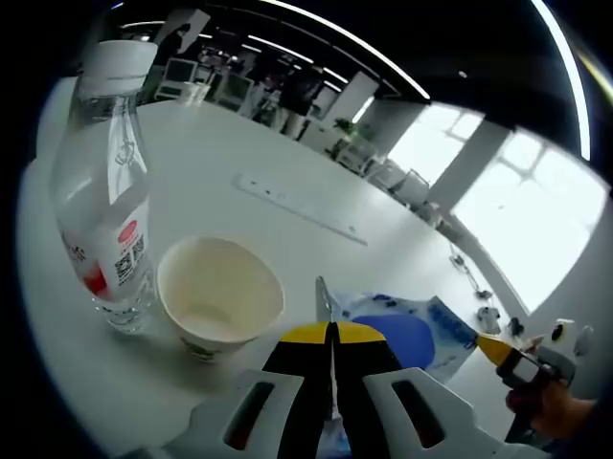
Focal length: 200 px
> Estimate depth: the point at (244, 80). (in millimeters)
1812 mm
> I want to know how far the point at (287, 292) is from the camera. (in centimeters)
22.3 cm
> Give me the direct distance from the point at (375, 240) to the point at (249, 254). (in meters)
0.400 m
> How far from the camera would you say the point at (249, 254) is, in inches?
4.8 in
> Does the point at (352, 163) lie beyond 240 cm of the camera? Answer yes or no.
Yes
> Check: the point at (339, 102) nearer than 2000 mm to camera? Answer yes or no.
No
